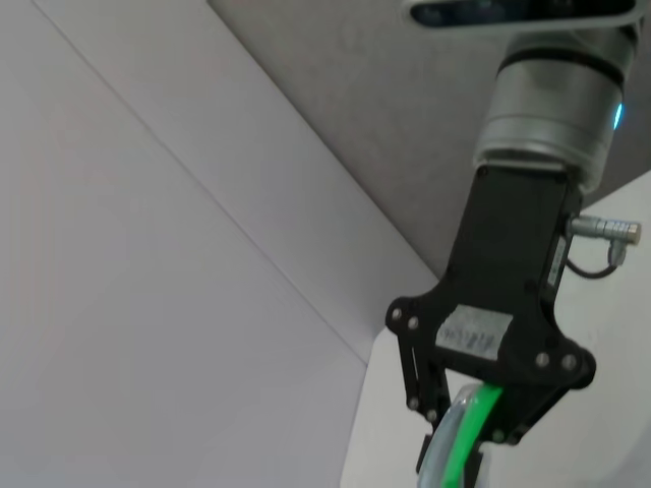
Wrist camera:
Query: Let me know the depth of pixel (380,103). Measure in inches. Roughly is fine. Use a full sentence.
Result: Looking through the camera, pixel (380,103) is about 25 in away.
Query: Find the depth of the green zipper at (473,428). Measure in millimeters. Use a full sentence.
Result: The green zipper at (473,428) is at a depth of 162 mm.
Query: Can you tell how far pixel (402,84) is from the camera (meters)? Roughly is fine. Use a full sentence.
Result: Seen from the camera, pixel (402,84) lies at a depth of 0.62 m.
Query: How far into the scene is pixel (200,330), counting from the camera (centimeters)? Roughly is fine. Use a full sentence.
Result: The z-distance from the camera to pixel (200,330) is 49 cm.
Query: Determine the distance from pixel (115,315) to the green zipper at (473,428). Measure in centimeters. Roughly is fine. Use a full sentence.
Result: The distance separating pixel (115,315) and the green zipper at (473,428) is roughly 34 cm.
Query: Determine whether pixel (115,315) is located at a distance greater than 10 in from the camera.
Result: Yep
